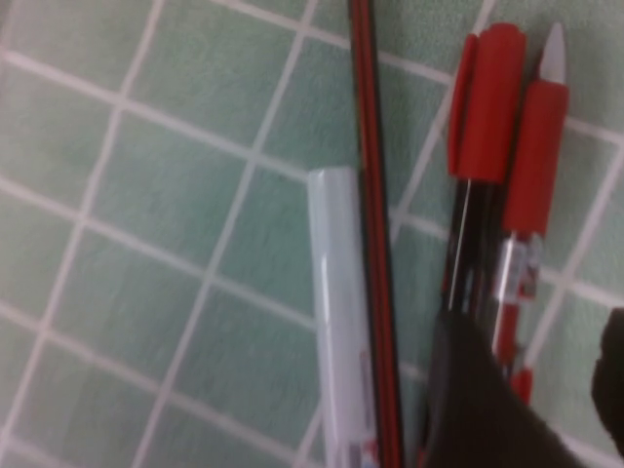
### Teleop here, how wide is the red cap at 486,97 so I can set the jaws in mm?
18 mm

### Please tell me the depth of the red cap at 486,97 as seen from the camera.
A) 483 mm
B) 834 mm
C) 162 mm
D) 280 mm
C) 162 mm

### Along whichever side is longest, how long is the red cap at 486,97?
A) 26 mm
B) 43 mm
B) 43 mm

